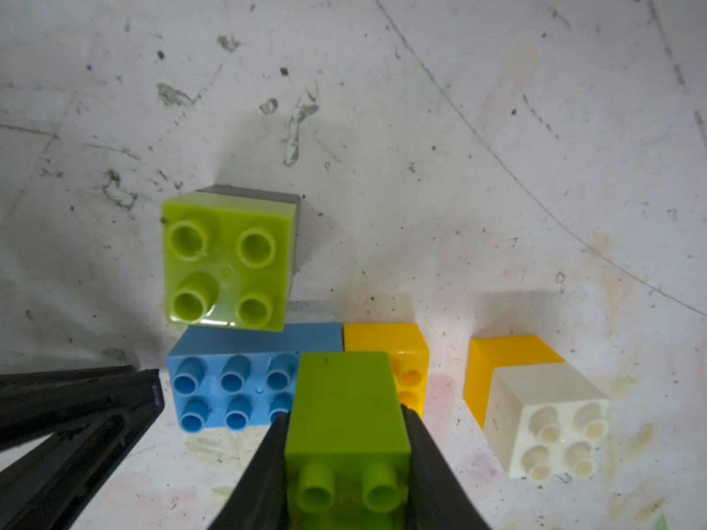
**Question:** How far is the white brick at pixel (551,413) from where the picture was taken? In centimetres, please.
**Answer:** Looks like 10.3 centimetres.

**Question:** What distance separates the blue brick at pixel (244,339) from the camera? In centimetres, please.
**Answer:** Around 10.9 centimetres.

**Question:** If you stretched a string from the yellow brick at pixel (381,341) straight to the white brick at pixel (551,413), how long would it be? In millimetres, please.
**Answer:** I'd say 60 millimetres.

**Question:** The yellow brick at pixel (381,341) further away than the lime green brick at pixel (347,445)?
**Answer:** Yes

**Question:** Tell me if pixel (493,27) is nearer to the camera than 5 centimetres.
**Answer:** No

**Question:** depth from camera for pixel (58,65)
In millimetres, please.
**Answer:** Pixel (58,65) sits about 88 millimetres away.

